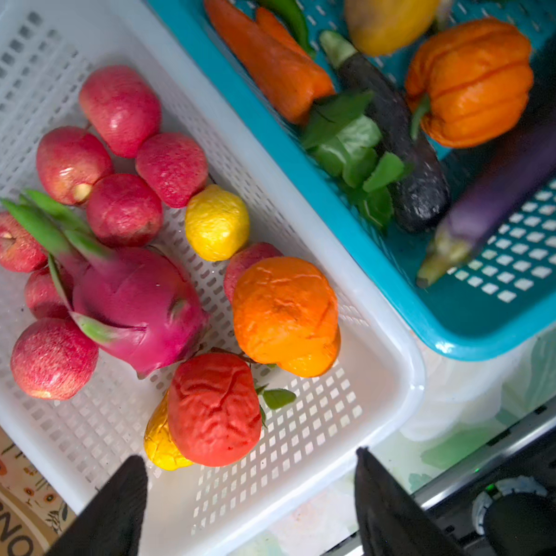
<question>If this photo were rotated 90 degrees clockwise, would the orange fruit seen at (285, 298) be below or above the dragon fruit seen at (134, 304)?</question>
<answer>below</answer>
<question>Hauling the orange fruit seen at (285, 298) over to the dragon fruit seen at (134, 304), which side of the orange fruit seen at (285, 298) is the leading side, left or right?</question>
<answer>left</answer>
